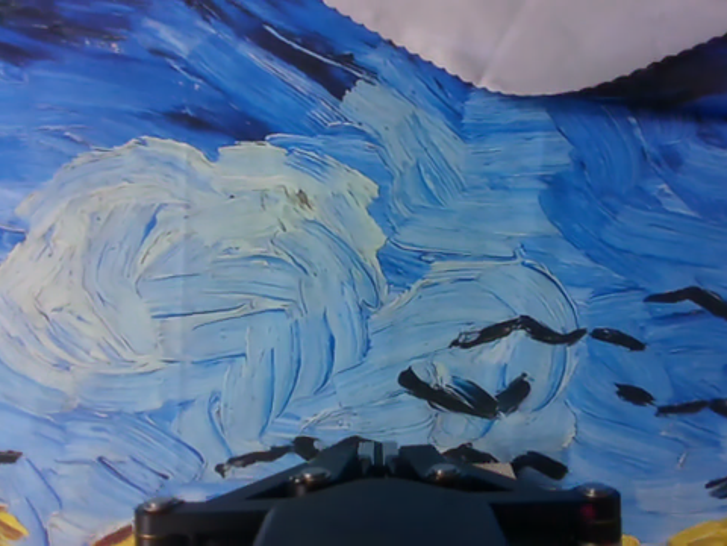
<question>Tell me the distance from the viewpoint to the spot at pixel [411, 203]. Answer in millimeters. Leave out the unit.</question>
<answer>364</answer>
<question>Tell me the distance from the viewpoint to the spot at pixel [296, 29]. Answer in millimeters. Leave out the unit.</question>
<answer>361</answer>
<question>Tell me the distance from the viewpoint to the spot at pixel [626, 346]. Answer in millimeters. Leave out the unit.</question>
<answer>361</answer>
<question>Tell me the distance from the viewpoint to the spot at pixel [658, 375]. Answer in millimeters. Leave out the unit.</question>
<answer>361</answer>
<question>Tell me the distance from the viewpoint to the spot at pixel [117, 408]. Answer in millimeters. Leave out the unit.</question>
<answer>385</answer>
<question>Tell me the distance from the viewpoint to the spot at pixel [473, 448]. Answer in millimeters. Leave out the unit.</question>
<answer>373</answer>
